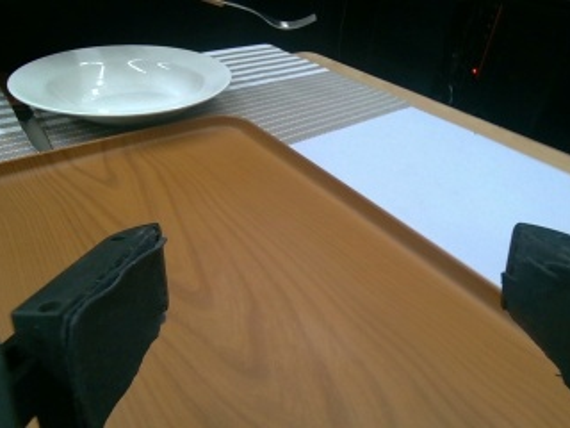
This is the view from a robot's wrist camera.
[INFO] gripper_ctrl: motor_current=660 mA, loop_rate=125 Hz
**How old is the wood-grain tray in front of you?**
I can't tell the tray's age from a photo.

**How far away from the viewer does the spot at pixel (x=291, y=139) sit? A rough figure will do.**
about 39 centimeters

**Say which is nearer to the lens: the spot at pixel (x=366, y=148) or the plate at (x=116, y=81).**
the spot at pixel (x=366, y=148)

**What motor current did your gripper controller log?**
660 mA

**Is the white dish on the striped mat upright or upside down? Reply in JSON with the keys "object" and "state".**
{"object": "white dish", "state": "upright"}

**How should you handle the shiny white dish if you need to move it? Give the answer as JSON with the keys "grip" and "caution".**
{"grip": "hold it by the rim with gentle, steady pressure", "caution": "keep it level and set it down softly, as it may be breakable"}

